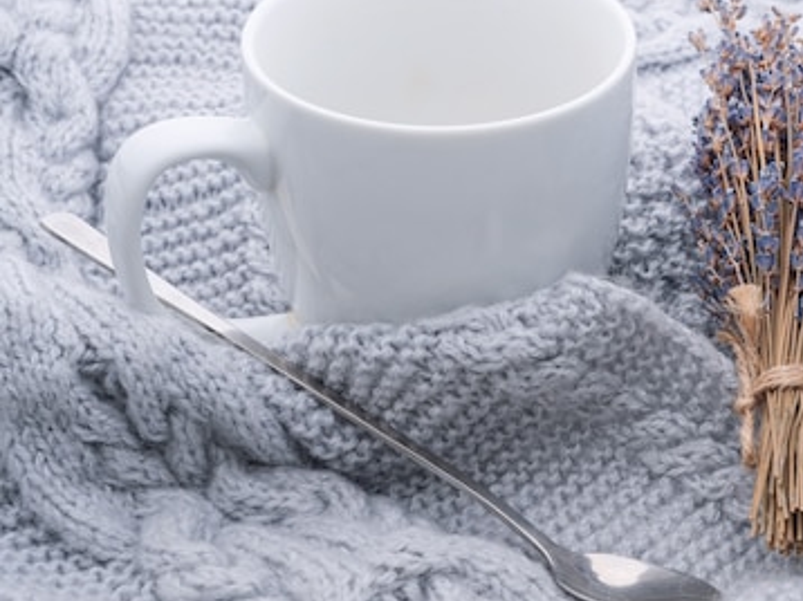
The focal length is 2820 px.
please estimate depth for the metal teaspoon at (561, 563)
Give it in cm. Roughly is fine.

roughly 62 centimeters

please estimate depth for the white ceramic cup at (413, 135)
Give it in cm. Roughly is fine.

roughly 60 centimeters

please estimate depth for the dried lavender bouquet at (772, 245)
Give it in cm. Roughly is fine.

roughly 64 centimeters

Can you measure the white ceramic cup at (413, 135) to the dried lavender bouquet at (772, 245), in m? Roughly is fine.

roughly 0.09 meters

